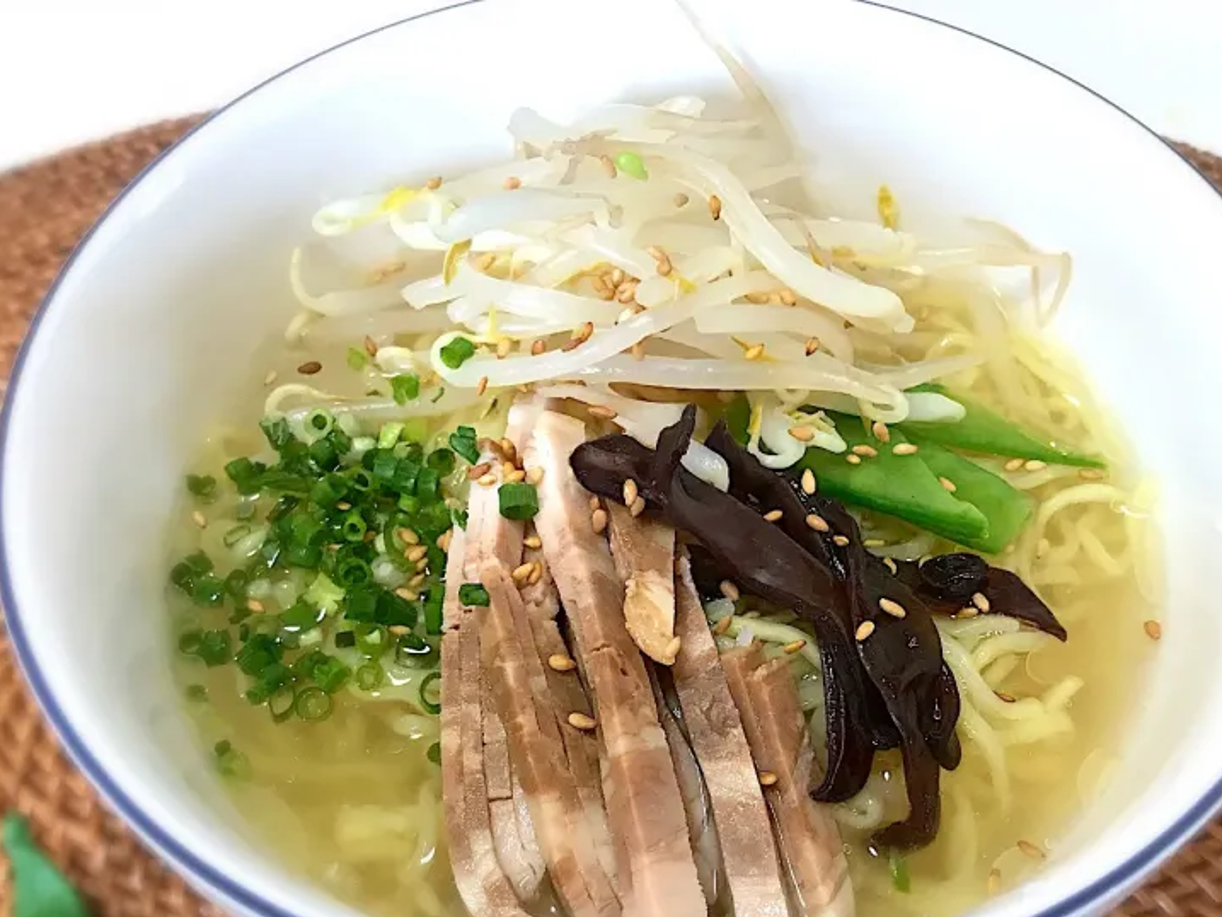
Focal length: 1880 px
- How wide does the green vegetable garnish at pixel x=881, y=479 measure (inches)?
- Approximately 0.4 inches.
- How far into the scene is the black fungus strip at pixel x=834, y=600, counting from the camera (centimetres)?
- Estimated at 26.0 centimetres.
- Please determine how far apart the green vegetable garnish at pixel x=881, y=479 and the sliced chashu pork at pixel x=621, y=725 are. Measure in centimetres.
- About 6.4 centimetres, straight-line.
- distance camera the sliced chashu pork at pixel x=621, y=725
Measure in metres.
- It's roughly 0.249 metres from the lens.
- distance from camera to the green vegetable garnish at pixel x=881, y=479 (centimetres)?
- The depth is 28.5 centimetres.
